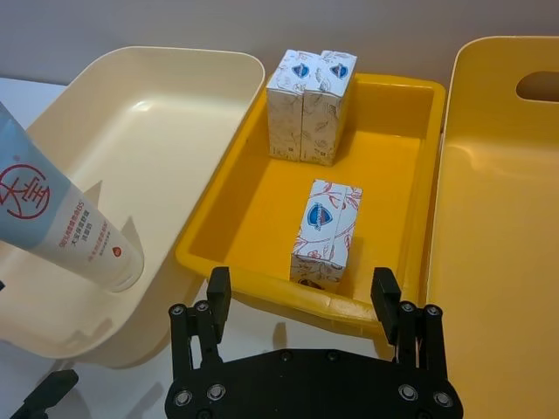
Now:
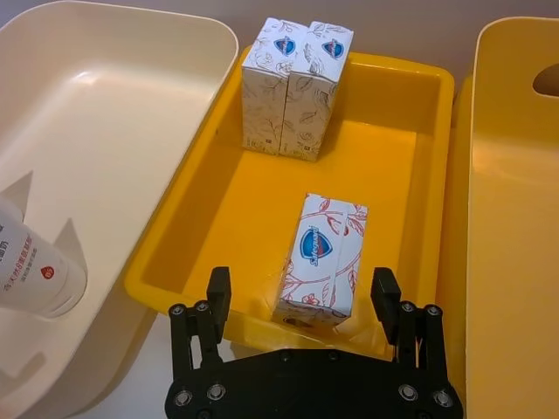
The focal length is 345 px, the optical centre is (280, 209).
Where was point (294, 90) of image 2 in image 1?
[309, 105]
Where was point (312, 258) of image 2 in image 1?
[316, 225]
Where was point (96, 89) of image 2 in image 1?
[150, 115]
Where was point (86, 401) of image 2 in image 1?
[144, 351]
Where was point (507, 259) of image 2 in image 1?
[501, 244]
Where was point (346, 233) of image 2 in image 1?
[343, 207]
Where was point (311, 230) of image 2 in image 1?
[316, 205]
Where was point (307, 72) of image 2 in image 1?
[318, 89]
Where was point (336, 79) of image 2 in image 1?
[341, 95]
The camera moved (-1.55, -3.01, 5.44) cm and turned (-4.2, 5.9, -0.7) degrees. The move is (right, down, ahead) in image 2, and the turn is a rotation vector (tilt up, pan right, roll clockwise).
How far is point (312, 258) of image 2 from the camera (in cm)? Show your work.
Same point in image 1: (316, 225)
Lens distortion: small
Corrected for the turn = (316, 225) rotated by (4.2, -5.9, 0.7) degrees = (280, 200)
Parallax in y = 200 − 258 = -58 px
Pixels from centre = 200 − 209 = -9 px
Depth = (focal length × move down − pixels from centre × move ahead) / parallax = (345 × (-3.01) − (-9) × 5.44) / (-58) = (-1038.45 − (-48.96)) / (-58) = -989.49 / (-58) = 17.1 cm
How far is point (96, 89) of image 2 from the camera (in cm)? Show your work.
Same point in image 1: (150, 115)
Lens distortion: small
Corrected for the turn = (150, 115) rotated by (4.2, -5.9, 0.7) degrees = (105, 80)
Parallax in x = 105 − 96 = 9 px, too small to triangulate
Estimated depth ≈ 39.1 cm
